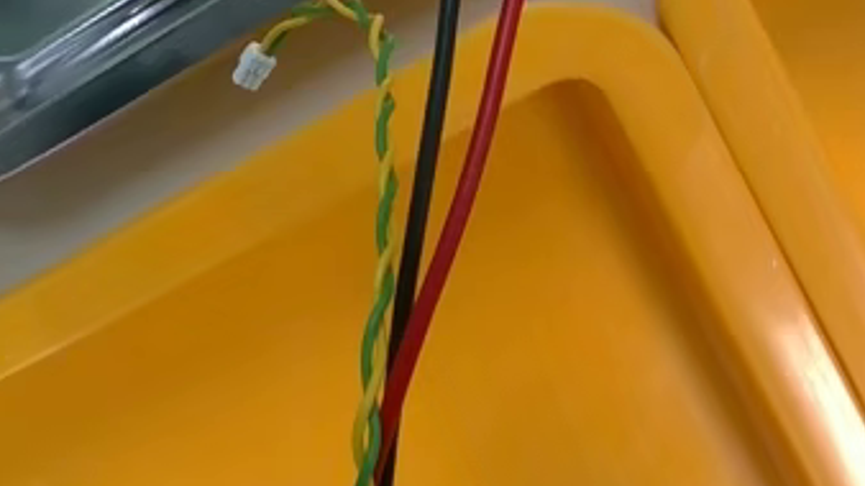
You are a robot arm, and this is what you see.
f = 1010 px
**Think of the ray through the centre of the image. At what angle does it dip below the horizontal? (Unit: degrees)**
75°

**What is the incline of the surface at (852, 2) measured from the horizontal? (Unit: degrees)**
2°

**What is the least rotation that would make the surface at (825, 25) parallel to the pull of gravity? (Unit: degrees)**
90°

